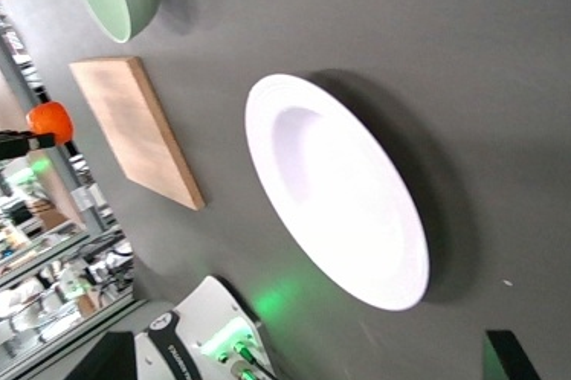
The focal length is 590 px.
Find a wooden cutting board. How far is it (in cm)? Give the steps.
Pixel: (116, 87)
Opposite edges: (102, 58), (165, 195)
Span in the image = sqrt((165 - 102)^2 + (195 - 58)^2) = 151 px
True span: about 24.2 cm
Depth = focal length * true span / span in the image = 590 * 24.2 / 151 = 94.6 cm
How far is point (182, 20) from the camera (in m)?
0.626
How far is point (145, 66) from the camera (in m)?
0.789
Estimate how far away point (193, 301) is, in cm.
100.1
